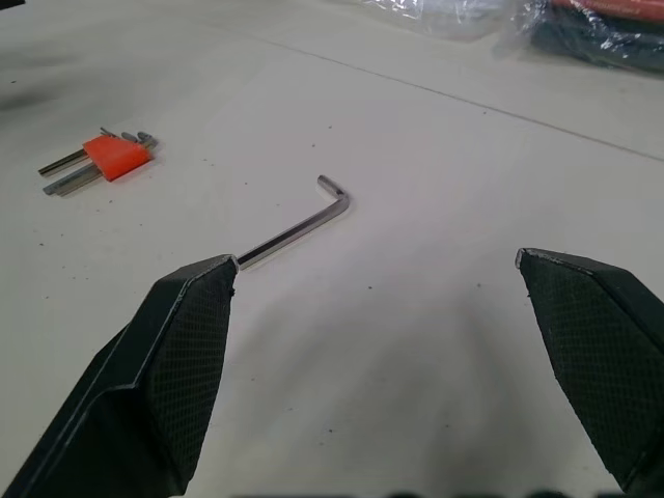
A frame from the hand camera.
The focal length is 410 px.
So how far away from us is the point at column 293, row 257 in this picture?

About 18.4 centimeters.

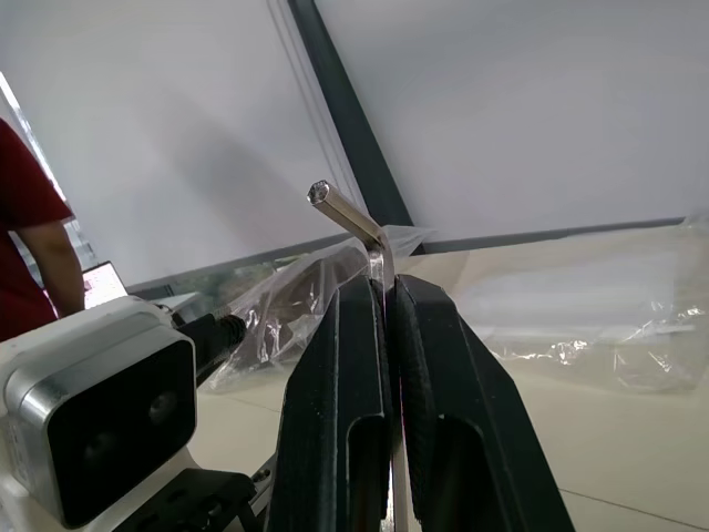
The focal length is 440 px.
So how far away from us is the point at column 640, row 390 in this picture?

About 26.9 centimeters.

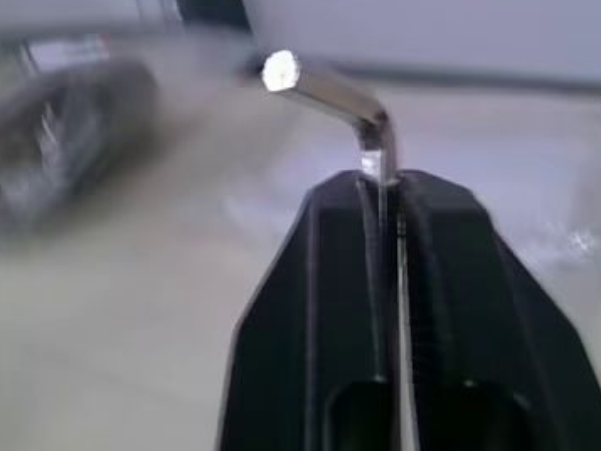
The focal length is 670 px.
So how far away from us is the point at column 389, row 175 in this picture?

About 9.2 centimeters.

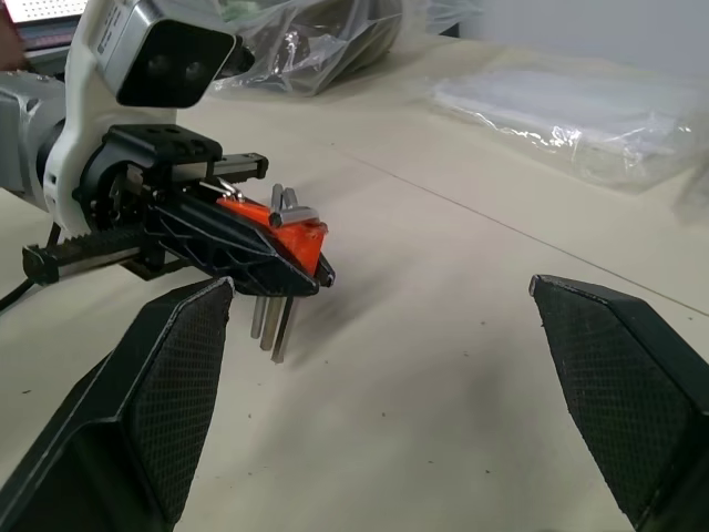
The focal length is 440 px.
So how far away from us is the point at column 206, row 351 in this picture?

About 8.4 centimeters.

